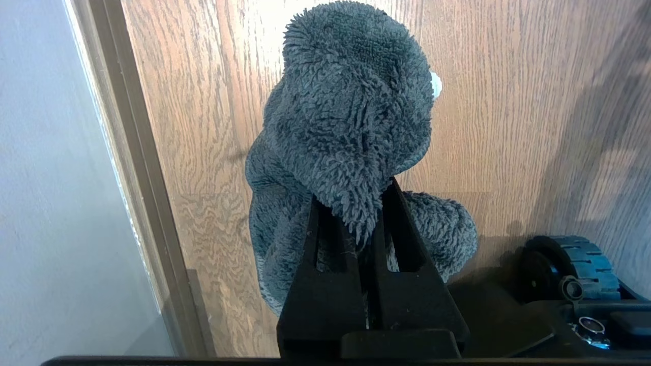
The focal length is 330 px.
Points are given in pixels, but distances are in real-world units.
Between pixel (621, 212) and pixel (552, 307), how far is it? Reply in plain English. Answer: The vector from pixel (552, 307) to pixel (621, 212) has a length of 29 cm.
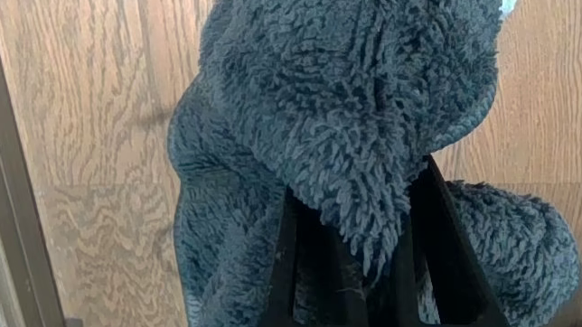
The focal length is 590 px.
Between pixel (529, 29) and pixel (144, 115), how far is it? Reply in plain English. Answer: The vector from pixel (144, 115) to pixel (529, 29) has a length of 32 cm.
